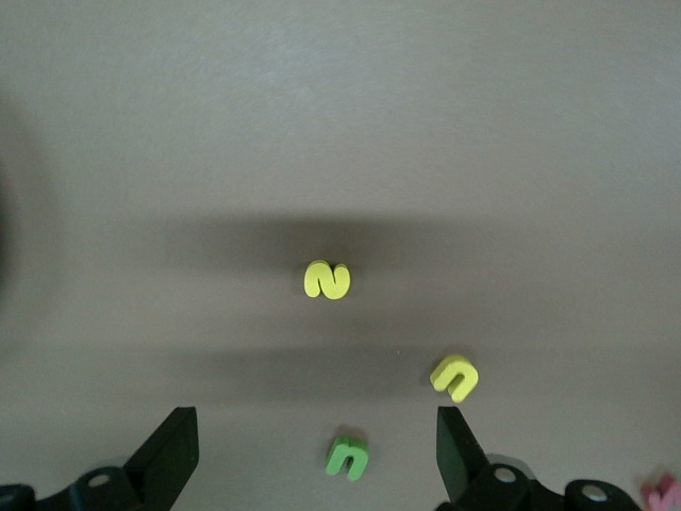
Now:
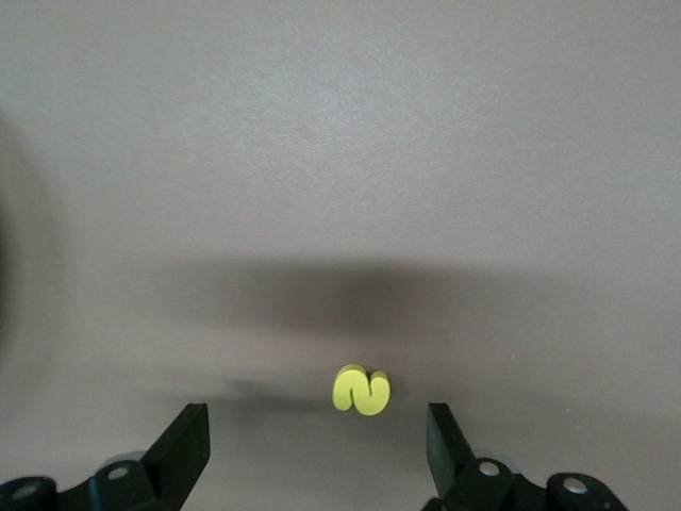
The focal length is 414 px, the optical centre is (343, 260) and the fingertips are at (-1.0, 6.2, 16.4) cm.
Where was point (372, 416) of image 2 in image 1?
[338, 300]
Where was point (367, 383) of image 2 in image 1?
[331, 273]
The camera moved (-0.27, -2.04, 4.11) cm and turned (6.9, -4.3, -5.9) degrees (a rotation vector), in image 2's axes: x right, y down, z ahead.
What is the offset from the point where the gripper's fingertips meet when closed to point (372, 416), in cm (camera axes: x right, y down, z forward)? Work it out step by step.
In image 1: (338, 300)
Lens distortion: small
With the camera's turn undone = (338, 300) rotated by (-6.9, 4.3, 5.9) degrees = (363, 352)
Parallax in y = 352 − 416 = -64 px
Pixels from centre = 352 − 260 = 92 px
Depth = (focal length × move down − pixels from centre × move ahead) ÷ parallax = (414 × (-2.04) − 92 × 4.11) ÷ (-64) = (-844.56 − 378.12) ÷ (-64) = -1222.68 ÷ (-64) = 19.1 cm
Right of the camera = (x − centre x) × depth ÷ focal length = (372 − 343) × 19.1 ÷ 414 = 1.3 cm
Down from the camera = (y − centre y) × depth ÷ focal length = (416 − 260) × 19.1 ÷ 414 = 7.2 cm
Offset = (right, down, depth) − fingertips = (1.3, 7.2, 19.1) − (-1.0, 6.2, 16.4) = (2.3, 1.0, 2.7) cm
Would closing now pinch that exact spot? no
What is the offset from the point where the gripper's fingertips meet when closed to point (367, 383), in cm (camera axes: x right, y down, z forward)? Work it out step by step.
In image 1: (331, 273)
Lens distortion: small
With the camera's turn undone = (331, 273) rotated by (-6.9, 4.3, 5.9) degrees = (358, 324)
Parallax in y = 324 − 383 = -59 px
Pixels from centre = 324 − 260 = 64 px
Depth = (focal length × move down − pixels from centre × move ahead) ÷ parallax = (414 × (-2.04) − 64 × 4.11) ÷ (-59) = (-844.56 − 263.04) ÷ (-59) = -1107.6 ÷ (-59) = 18.8 cm
Right of the camera = (x − centre x) × depth ÷ focal length = (367 − 343) × 18.8 ÷ 414 = 1.1 cm
Down from the camera = (y − centre y) × depth ÷ focal length = (383 − 260) × 18.8 ÷ 414 = 5.6 cm
Offset = (right, down, depth) − fingertips = (1.1, 5.6, 18.8) − (-1.0, 6.2, 16.4) = (2.1, -0.6, 2.4) cm
Would closing now pinch that exact spot? no
